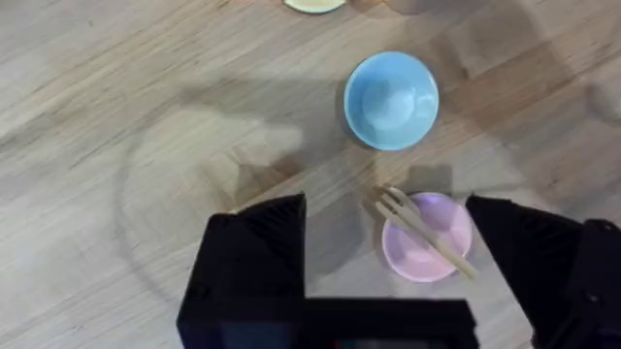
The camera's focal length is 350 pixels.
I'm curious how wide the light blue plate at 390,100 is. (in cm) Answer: 8.0 centimetres
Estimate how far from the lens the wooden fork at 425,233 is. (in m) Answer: 0.303 metres
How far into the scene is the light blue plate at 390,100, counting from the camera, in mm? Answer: 297 millimetres
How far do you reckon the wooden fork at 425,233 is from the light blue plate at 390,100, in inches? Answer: 4.6 inches
